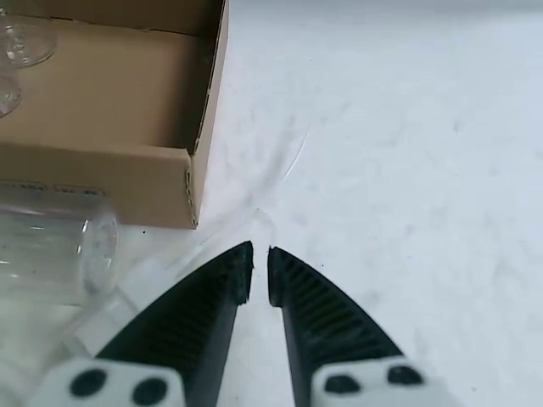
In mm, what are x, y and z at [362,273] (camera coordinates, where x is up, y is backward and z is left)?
(-33, -181, -39)

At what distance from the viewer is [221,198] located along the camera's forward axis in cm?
19.4

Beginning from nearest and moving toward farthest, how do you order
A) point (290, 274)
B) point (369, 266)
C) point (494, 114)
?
point (290, 274) < point (369, 266) < point (494, 114)

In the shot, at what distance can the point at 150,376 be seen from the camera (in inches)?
2.93

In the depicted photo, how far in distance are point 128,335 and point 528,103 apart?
0.294m

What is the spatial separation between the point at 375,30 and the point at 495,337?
0.755 ft

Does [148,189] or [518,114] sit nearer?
[148,189]

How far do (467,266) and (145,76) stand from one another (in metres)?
0.209

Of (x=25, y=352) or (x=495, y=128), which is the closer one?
(x=25, y=352)

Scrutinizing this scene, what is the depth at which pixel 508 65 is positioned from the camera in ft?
0.956

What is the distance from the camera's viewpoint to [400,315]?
0.566 feet

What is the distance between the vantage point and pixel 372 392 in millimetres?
72

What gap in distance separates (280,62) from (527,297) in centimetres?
19.9

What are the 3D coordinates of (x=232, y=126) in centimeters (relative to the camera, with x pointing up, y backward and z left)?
(4.5, -22.1, 2.7)

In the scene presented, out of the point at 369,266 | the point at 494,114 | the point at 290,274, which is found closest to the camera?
the point at 290,274

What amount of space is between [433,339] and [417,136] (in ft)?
0.405

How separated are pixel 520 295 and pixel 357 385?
0.499 ft

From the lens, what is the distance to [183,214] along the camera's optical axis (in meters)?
0.167

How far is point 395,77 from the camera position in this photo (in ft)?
0.870

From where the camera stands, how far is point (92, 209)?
14.3 cm

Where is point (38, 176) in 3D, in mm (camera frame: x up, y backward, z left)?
(10, -141, 89)

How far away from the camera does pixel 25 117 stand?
0.205 m
